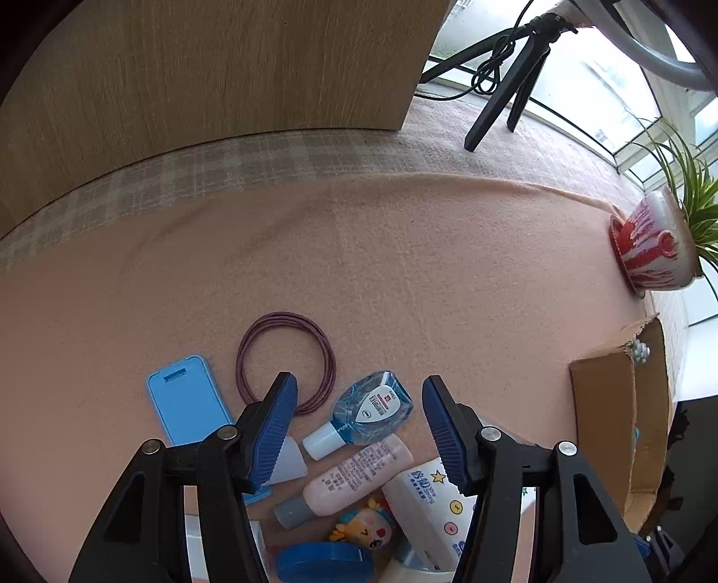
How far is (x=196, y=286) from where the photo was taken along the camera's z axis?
130 millimetres

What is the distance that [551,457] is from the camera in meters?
0.061

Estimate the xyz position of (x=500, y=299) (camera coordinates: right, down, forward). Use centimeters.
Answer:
(10.1, -0.4, 18.1)

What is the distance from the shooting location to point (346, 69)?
136 millimetres

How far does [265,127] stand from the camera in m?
0.161

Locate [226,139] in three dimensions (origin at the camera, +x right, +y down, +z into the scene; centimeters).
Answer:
(-10.0, -12.4, 16.1)

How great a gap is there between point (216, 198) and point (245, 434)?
14.0 cm

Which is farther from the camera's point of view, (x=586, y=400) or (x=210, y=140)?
(x=586, y=400)

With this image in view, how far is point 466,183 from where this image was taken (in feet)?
0.665

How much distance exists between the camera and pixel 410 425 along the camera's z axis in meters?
0.141

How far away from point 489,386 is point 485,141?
26.3 centimetres

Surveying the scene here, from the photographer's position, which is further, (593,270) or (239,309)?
(593,270)

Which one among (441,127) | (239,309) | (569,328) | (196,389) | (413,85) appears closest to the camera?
(196,389)

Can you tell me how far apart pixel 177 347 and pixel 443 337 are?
0.150 metres

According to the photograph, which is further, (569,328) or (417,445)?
(569,328)

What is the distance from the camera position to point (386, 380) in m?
0.134

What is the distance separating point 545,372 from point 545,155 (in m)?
0.330

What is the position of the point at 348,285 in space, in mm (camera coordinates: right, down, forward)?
(-7, -11, 153)

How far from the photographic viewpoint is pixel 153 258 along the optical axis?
12.6cm

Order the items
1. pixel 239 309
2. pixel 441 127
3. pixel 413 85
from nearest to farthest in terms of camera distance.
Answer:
pixel 239 309
pixel 413 85
pixel 441 127

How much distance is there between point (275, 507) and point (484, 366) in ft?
0.489

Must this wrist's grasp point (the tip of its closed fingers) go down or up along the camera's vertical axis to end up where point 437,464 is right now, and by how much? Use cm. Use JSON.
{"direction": "down", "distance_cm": 4.4}

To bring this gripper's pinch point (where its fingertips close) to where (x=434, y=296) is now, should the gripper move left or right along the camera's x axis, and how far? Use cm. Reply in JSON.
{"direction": "right", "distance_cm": 4.6}

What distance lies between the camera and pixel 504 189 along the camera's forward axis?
218mm

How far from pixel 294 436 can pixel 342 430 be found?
0.024 m

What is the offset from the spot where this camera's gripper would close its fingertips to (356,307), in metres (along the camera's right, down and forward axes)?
(-0.002, -0.033, 0.020)

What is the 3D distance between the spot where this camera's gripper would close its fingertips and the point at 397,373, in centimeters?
2.6
